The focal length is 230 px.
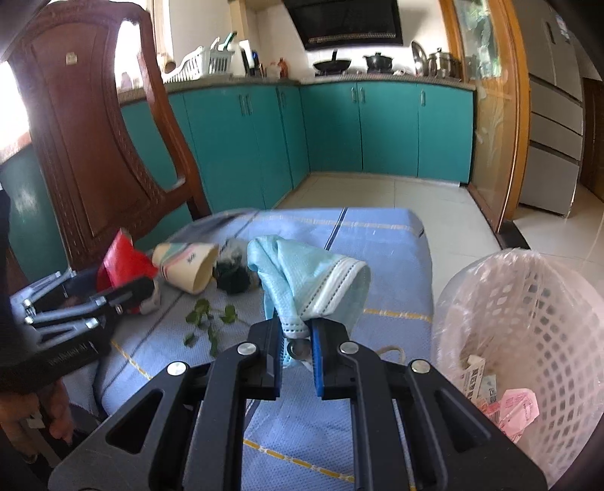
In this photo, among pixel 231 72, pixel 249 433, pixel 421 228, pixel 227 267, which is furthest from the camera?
pixel 231 72

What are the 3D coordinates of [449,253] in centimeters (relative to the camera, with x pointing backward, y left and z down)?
(-90.1, -68.3, 3.8)

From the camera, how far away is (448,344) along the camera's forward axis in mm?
120

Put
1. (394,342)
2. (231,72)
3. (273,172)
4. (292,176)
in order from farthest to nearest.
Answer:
(292,176), (273,172), (231,72), (394,342)

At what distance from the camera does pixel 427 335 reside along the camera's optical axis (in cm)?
17.8

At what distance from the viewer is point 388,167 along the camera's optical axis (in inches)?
62.37

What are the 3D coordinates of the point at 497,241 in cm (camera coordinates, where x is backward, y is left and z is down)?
(-89.2, -104.3, -2.0)

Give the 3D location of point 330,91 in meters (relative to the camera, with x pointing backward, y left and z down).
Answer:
(-1.392, -0.221, -1.104)

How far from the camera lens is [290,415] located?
14.4cm

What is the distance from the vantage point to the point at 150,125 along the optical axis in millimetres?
518

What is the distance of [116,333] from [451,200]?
1696 millimetres

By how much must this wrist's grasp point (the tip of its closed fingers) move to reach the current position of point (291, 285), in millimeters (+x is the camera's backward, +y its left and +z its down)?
(24, 5, -18)

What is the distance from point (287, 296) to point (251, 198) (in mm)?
1088

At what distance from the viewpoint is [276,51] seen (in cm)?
169.4

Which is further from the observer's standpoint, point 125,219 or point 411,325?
point 125,219

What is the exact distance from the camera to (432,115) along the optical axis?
4.027ft

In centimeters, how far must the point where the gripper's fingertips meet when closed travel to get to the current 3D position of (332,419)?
9.5

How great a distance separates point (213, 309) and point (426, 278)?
250 millimetres

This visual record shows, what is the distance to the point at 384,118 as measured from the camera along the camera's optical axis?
137.8 cm

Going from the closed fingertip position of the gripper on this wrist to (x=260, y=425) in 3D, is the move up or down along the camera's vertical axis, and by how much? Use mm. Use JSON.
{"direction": "down", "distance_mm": 103}

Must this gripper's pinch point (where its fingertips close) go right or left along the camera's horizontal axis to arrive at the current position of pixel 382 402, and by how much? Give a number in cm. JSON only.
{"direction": "right", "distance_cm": 2.1}

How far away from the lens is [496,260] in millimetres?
164

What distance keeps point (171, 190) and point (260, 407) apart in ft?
1.239

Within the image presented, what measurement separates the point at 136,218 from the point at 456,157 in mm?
1835

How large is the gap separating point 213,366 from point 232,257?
0.199 meters

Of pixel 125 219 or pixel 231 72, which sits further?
pixel 231 72

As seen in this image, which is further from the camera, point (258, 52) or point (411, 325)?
point (258, 52)
